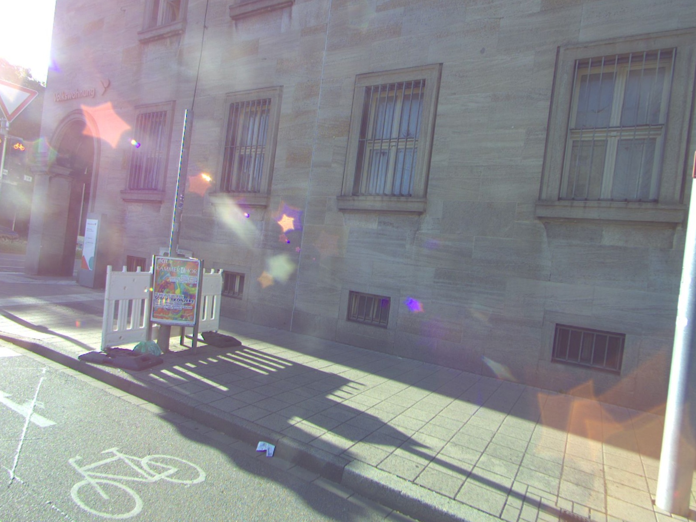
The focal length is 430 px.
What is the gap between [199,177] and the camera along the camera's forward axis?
9.90 m

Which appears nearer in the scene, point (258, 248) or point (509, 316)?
point (509, 316)

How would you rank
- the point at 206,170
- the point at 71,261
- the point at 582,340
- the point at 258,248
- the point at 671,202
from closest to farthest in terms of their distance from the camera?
the point at 671,202 → the point at 582,340 → the point at 258,248 → the point at 206,170 → the point at 71,261

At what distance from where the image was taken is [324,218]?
26.7 ft

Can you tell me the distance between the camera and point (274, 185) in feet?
28.9

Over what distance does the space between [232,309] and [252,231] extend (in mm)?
1666

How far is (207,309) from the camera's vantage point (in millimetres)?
6762

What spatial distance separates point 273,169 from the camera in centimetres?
886

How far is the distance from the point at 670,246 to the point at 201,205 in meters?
8.63

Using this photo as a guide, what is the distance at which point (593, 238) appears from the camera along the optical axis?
602cm

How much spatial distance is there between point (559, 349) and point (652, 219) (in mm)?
2009

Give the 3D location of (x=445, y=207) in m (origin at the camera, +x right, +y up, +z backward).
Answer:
(1.57, 0.83, -7.06)

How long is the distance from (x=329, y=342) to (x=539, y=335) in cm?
346

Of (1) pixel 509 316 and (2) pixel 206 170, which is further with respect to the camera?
(2) pixel 206 170

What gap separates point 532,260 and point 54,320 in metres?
7.90

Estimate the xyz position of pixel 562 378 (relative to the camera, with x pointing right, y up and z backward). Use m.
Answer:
(2.96, -1.57, -6.05)

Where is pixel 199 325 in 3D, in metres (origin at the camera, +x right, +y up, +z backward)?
(-2.06, -0.85, -5.84)

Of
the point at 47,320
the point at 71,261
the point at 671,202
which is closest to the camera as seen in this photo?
the point at 671,202

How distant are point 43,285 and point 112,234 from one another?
219 centimetres

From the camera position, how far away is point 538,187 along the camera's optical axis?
644 cm

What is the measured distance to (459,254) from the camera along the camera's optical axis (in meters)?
6.88

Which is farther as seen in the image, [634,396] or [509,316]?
[509,316]

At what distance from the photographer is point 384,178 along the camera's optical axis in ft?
26.1
